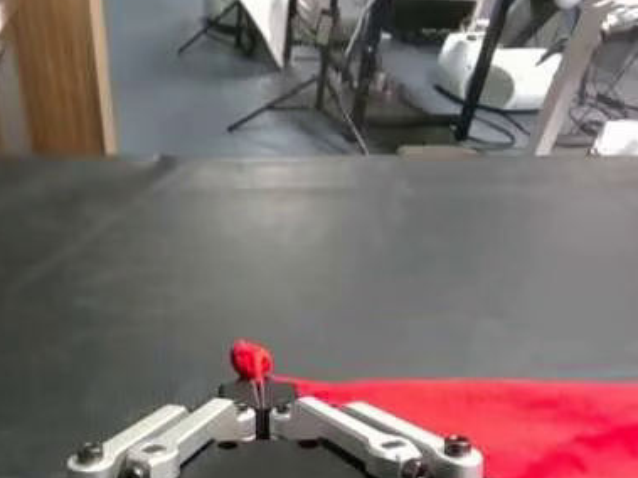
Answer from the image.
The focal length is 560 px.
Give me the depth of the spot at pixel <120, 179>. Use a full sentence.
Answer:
The camera depth at the spot at pixel <120, 179> is 0.367 m.
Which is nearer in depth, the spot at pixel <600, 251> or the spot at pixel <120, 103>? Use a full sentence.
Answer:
In the depth comparison of the spot at pixel <600, 251> and the spot at pixel <120, 103>, the closer one is the spot at pixel <600, 251>.
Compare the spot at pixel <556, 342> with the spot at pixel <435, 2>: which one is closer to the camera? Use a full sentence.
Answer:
Between the spot at pixel <435, 2> and the spot at pixel <556, 342>, the nearer to the camera turns out to be the spot at pixel <556, 342>.
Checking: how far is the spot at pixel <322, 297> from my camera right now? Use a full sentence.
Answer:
The spot at pixel <322, 297> sits 0.302 m from the camera.
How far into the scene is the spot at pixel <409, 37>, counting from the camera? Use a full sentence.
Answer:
Along the camera's viewing axis, the spot at pixel <409, 37> is 3.686 m out.
